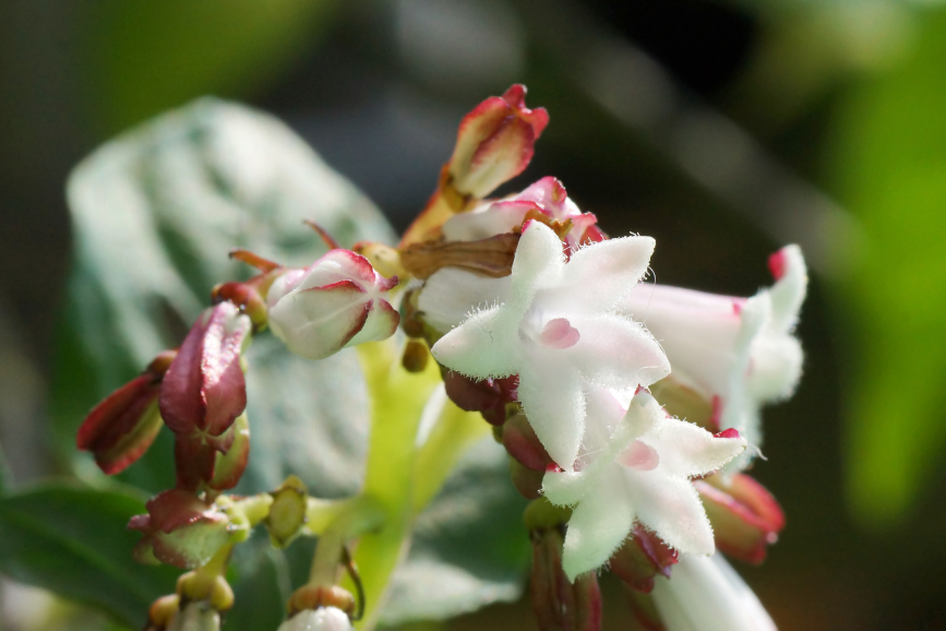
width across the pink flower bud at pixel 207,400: 0.5 centimeters
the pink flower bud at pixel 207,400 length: 1.1 centimeters
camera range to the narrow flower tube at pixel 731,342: 10.7 centimeters
